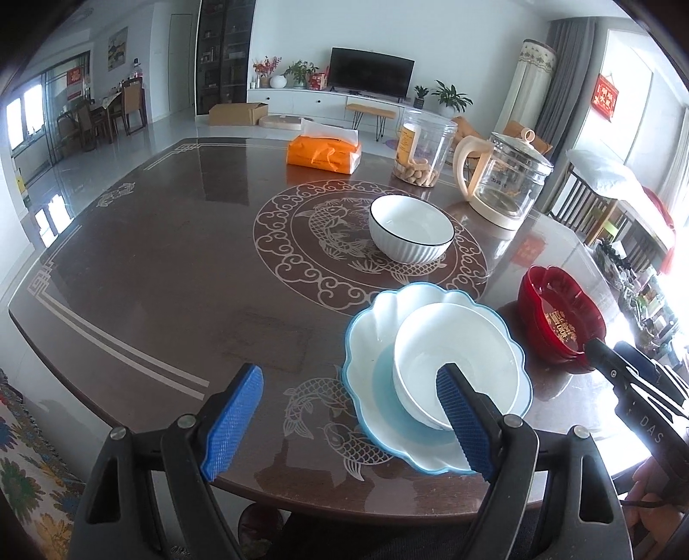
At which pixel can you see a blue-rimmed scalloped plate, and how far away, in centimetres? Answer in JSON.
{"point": [375, 379], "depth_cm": 22.4}
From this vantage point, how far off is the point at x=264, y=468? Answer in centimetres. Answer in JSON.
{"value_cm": 16.9}
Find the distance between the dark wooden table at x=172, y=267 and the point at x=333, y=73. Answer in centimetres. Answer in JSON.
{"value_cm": 290.8}
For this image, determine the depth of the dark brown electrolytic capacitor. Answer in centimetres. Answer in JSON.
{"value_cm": null}
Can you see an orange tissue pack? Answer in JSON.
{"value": true}
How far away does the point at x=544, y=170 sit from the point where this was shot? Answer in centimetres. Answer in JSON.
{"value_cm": 37.1}
